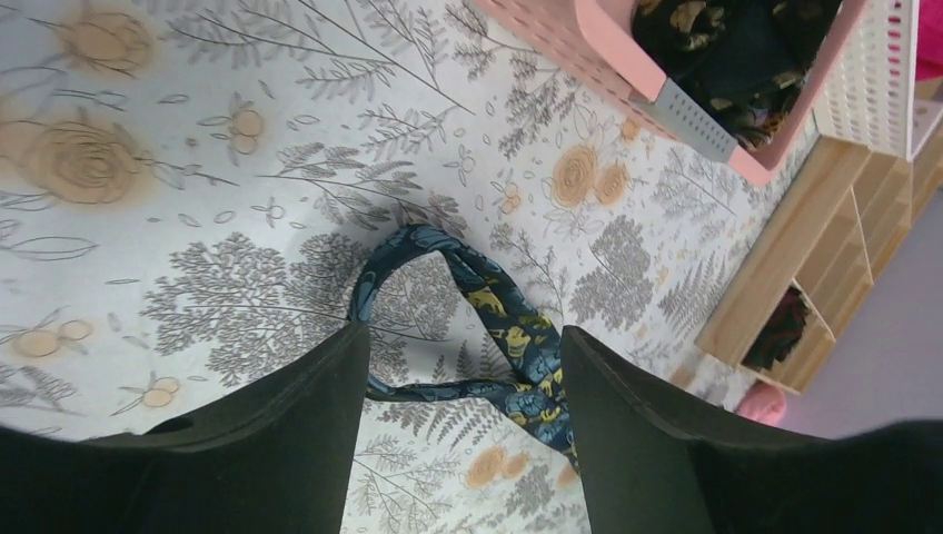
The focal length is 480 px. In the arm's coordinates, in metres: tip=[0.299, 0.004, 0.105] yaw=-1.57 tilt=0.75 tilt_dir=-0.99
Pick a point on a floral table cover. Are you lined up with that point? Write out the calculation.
Floral table cover: at (237, 132)
Going straight down, the gripper lands at: (337, 232)
Error right in the image ≈ -0.033 m
Error up in the image ≈ 0.049 m
Image right, in the arm's axes = (cos(yaw), sin(yaw)) = (cos(-1.57), sin(-1.57)) = (0.001, -1.000)
Image up, in the arm's axes = (-sin(yaw), cos(yaw)) = (1.000, 0.001)
Move = error right × image right + error up × image up = -0.033 × (0.001, -1.000) + 0.049 × (1.000, 0.001) = (0.049, 0.033) m
Goal = tip + move = (0.299, 0.004) + (0.049, 0.033) = (0.348, 0.037) m
Length of the move = √(0.049² + 0.033²) = 0.059 m
Lined up (within 0.02 m)? 0.059 ≥ 0.02, so no
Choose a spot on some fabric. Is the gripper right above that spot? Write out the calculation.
Fabric: at (735, 47)
Going straight down, the gripper lands at: (337, 232)
Error right in the image ≈ 0.223 m
Error up in the image ≈ 0.074 m
Image right, in the arm's axes = (cos(yaw), sin(yaw)) = (cos(-1.57), sin(-1.57)) = (0.001, -1.000)
Image up, in the arm's axes = (-sin(yaw), cos(yaw)) = (1.000, 0.001)
Move = error right × image right + error up × image up = 0.223 × (0.001, -1.000) + 0.074 × (1.000, 0.001) = (0.074, -0.223) m
Goal = tip + move = (0.299, 0.004) + (0.074, -0.223) = (0.373, -0.219) m
Length of the move = √(0.074² + (-0.223)²) = 0.235 m
Lined up (within 0.02 m)? 0.235 ≥ 0.02, so no
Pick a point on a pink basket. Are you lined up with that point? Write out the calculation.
Pink basket: at (574, 30)
Going straight down, the gripper lands at: (337, 232)
Error right in the image ≈ 0.052 m
Error up in the image ≈ 0.084 m
Image right, in the arm's axes = (cos(yaw), sin(yaw)) = (cos(-1.57), sin(-1.57)) = (0.001, -1.000)
Image up, in the arm's axes = (-sin(yaw), cos(yaw)) = (1.000, 0.001)
Move = error right × image right + error up × image up = 0.052 × (0.001, -1.000) + 0.084 × (1.000, 0.001) = (0.084, -0.052) m
Goal = tip + move = (0.299, 0.004) + (0.084, -0.052) = (0.383, -0.048) m
Length of the move = √(0.084² + (-0.052)²) = 0.099 m
Lined up (within 0.02 m)? 0.099 ≥ 0.02, so no
